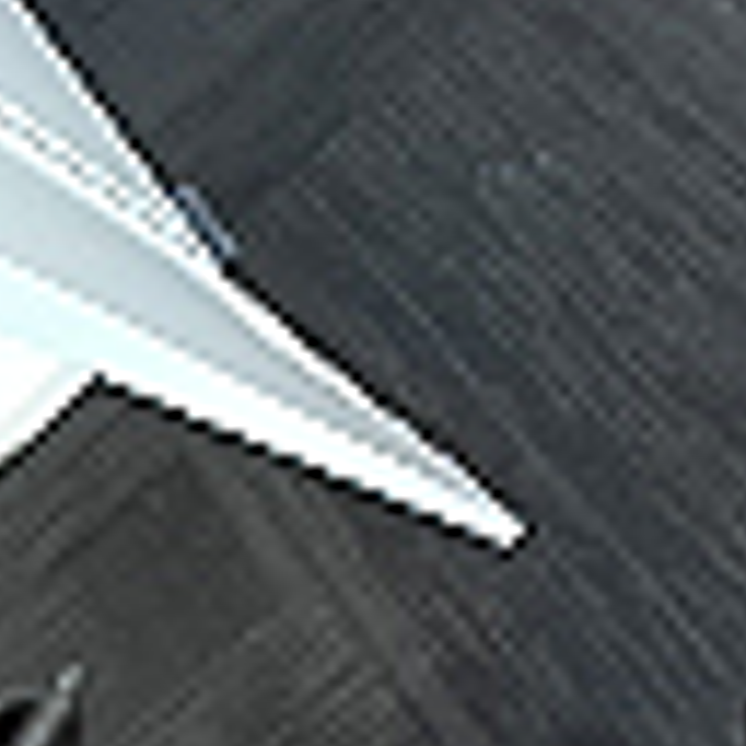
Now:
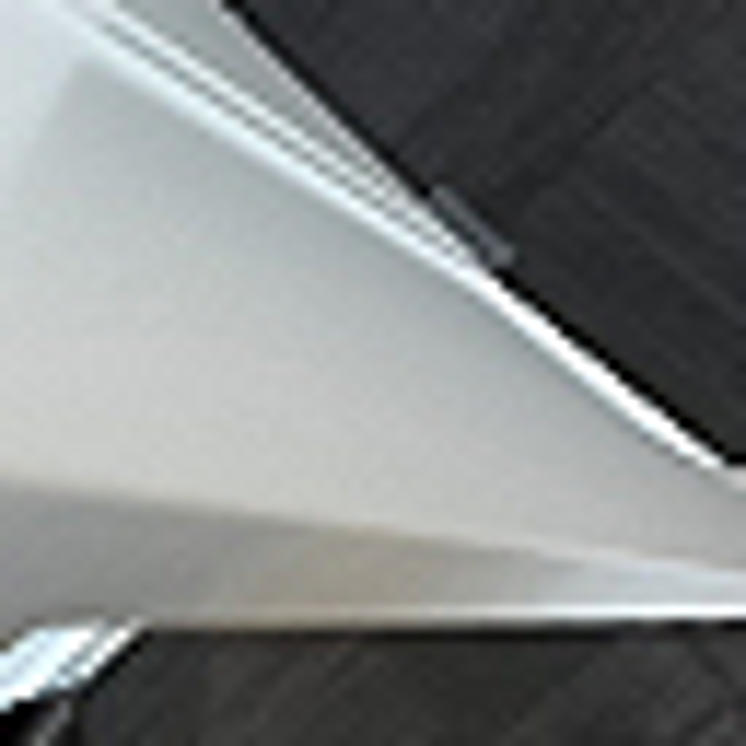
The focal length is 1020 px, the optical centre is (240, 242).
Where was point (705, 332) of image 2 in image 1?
[388, 327]
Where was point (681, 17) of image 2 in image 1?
[405, 44]
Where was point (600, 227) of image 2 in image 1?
[314, 227]
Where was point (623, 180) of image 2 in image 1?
[339, 186]
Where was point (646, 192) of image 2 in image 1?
[356, 198]
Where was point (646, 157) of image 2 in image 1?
[361, 167]
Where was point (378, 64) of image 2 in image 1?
[145, 60]
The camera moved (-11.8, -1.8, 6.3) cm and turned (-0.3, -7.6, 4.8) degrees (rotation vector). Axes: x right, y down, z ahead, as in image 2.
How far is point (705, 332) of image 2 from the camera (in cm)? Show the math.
Match in image 1: (388, 327)
Lens distortion: small
Corrected for the turn = (388, 327) rotated by (0.3, 7.6, -4.8) degrees = (536, 305)
Disparity in x = 536 - 705 = -169 px
Pixels from centre = 536 - 240 = 296 px
Depth = (focal length × move right - pixels from centre × move ahead) / disparity = (1020 × (-11.8) - 296 × 6.3) / (-169) = (-12036 - 1864.8) / (-169) = -13900.8 / (-169) = 82.3 cm
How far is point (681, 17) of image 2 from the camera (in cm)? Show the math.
Match in image 1: (405, 44)
Lens distortion: small
Corrected for the turn = (405, 44) rotated by (0.3, 7.6, -4.8) degrees = (530, 13)
Disparity in x = 530 - 681 = -151 px
Pixels from centre = 530 - 240 = 290 px
Depth = (focal length × move right - pixels from centre × move ahead) / disparity = (1020 × (-11.8) - 290 × 6.3) / (-151) = (-12036 - 1827) / (-151) = -13863 / (-151) = 91.8 cm
